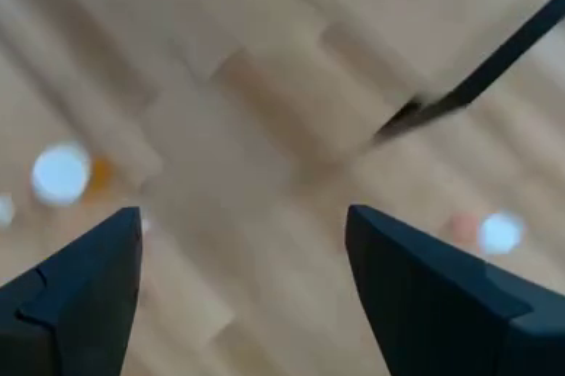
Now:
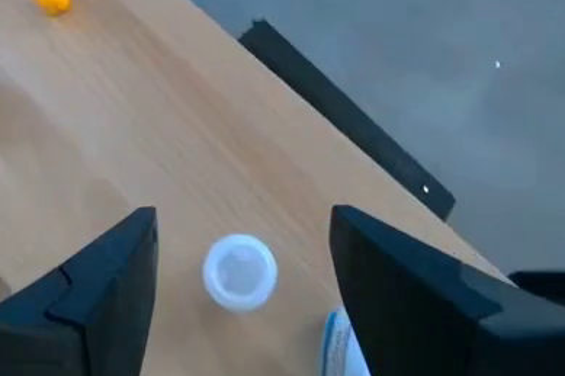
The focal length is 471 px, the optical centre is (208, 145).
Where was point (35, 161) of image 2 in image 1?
out of view
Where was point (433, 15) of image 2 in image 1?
out of view
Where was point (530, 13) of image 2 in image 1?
out of view
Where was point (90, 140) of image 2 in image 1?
out of view
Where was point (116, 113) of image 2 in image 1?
out of view
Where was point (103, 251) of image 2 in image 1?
on the gripper
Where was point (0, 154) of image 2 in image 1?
out of view
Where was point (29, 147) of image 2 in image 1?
out of view
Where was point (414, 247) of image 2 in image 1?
on the gripper
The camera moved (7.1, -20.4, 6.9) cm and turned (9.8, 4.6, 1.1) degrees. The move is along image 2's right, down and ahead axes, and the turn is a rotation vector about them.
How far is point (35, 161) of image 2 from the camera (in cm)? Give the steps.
Same point in image 1: out of view, so can't triangulate
Depth by eye ~ 27.1 cm
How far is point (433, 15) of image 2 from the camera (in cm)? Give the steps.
Same point in image 1: out of view, so can't triangulate
Depth by eye ~ 138.3 cm
